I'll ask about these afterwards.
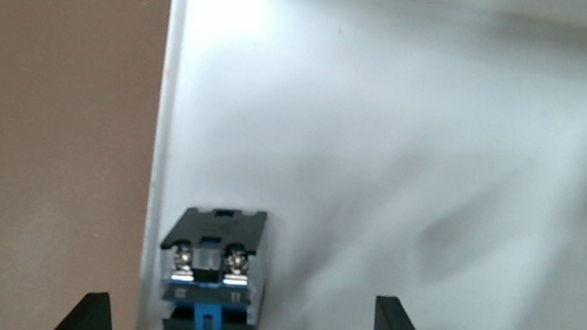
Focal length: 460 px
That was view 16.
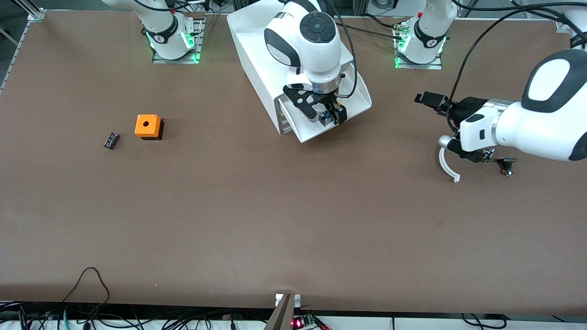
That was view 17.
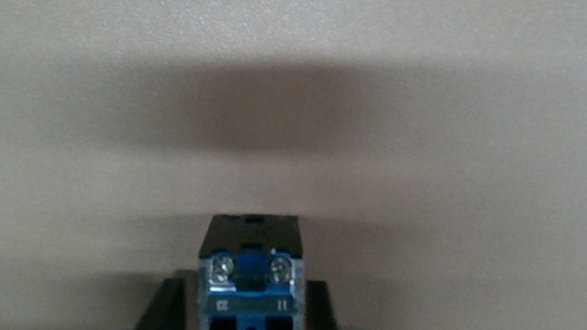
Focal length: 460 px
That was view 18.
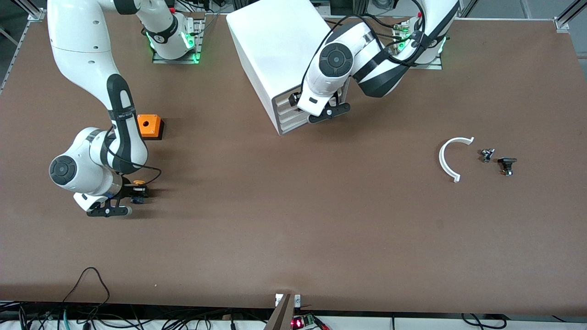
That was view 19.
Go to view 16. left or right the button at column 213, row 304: left
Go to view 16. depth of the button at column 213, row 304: 17cm
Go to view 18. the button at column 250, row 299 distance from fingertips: 4cm
